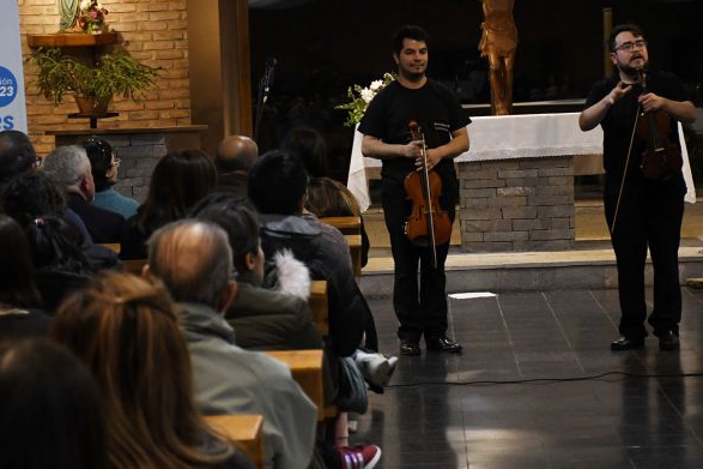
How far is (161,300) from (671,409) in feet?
13.7

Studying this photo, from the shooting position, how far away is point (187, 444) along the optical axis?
2258mm

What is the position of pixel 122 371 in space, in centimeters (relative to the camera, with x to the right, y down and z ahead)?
(-34, 20, 217)

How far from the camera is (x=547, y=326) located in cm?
812

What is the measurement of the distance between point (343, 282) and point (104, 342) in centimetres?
271

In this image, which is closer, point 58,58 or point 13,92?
point 13,92

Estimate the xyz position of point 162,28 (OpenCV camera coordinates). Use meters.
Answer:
(-1.66, -1.81, 12.86)

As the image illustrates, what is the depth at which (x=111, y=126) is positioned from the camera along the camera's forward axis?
12805 millimetres

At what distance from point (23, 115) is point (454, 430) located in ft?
11.1

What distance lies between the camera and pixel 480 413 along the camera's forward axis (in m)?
6.13

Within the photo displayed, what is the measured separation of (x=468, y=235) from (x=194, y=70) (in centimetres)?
364

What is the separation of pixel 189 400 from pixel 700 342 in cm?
560

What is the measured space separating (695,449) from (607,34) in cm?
846

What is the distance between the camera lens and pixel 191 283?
2876 millimetres

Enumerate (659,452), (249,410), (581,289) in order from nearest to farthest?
(249,410), (659,452), (581,289)

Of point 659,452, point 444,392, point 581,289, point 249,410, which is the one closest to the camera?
point 249,410

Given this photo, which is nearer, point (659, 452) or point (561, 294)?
point (659, 452)

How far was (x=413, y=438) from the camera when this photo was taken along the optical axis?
576 cm

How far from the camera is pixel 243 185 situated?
5.87m

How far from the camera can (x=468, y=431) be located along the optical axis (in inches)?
230

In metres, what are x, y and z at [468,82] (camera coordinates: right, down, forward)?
(1.08, -1.40, 13.44)

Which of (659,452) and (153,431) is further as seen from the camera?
(659,452)

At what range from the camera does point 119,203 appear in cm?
635
